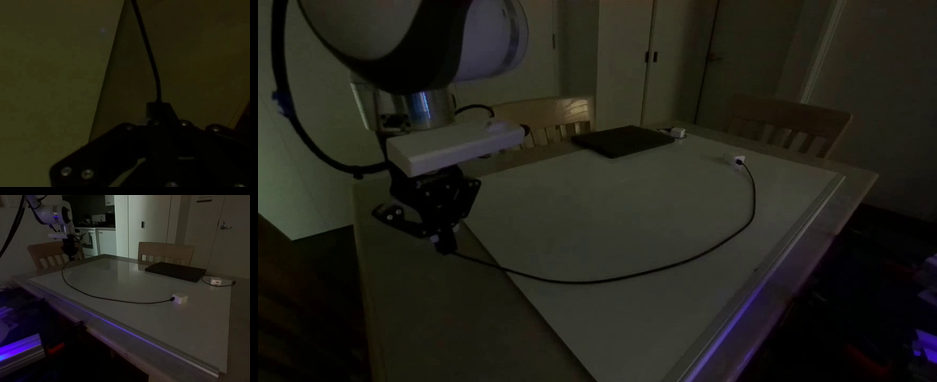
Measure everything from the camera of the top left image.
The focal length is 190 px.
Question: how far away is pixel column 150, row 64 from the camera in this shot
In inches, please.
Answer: 7.7

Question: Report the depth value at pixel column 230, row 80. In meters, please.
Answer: 0.205

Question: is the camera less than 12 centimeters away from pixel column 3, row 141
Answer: no

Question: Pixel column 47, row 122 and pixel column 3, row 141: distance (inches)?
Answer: 2.3

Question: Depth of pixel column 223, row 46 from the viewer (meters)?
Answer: 0.192

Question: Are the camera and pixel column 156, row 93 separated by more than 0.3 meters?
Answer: no

